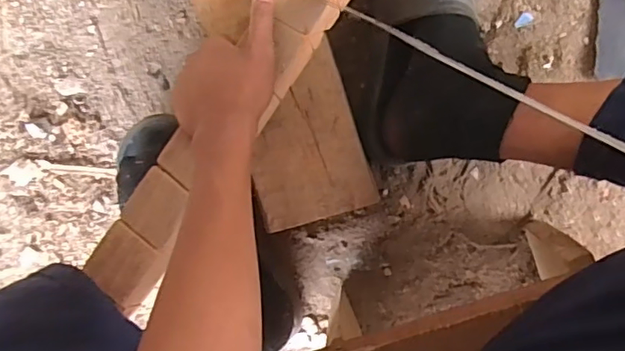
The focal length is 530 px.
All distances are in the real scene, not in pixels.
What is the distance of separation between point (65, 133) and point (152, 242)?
0.22m

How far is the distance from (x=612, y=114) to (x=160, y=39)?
17.81 inches

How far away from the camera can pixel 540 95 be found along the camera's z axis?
0.42 metres

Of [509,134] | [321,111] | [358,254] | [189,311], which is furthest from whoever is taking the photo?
[358,254]

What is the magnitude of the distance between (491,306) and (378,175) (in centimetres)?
18.3

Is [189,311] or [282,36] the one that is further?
[282,36]

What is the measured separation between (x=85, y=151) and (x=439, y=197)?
0.40 m

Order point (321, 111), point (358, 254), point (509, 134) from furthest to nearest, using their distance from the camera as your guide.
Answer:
point (358, 254)
point (321, 111)
point (509, 134)

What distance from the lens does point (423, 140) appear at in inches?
19.01

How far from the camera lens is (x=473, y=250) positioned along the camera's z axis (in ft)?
1.86

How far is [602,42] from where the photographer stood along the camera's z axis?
1.740 ft

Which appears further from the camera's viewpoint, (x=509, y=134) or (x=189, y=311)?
(x=509, y=134)

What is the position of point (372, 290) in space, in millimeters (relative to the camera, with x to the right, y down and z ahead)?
(64, 120, 580)

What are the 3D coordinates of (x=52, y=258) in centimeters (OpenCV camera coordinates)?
(-29.2, 9.1, 62.1)

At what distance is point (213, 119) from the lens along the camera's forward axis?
16.00 inches

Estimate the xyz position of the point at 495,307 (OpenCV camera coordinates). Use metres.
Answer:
(0.148, 0.104, 0.438)

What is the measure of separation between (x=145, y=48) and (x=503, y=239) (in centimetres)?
43.9

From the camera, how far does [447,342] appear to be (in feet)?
1.44

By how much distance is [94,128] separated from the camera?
600mm

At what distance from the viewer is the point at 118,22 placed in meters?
0.59

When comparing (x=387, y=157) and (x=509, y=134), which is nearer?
(x=509, y=134)

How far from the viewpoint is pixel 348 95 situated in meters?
0.54

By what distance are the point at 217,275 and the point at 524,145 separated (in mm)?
264
